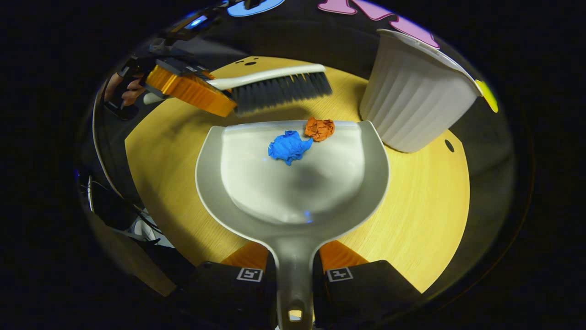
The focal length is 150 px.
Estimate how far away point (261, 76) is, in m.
0.14
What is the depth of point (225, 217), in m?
0.12
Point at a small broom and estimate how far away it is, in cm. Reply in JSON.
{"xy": [274, 85], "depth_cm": 15.1}
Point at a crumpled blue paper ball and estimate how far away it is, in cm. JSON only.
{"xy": [288, 146], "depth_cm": 17.4}
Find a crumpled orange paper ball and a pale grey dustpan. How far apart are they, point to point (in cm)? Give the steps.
Crumpled orange paper ball: at (319, 129), depth: about 17.5 cm
Pale grey dustpan: at (293, 183), depth: about 17.1 cm
Gap across the image: about 8.3 cm
Depth gap = 17.5 - 17.1 = 0.4 cm
Straight-line distance = sqrt(gap across the image^2 + depth gap^2) = sqrt(8.3^2 + 0.4^2) = 8.3 cm
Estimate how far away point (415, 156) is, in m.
0.26
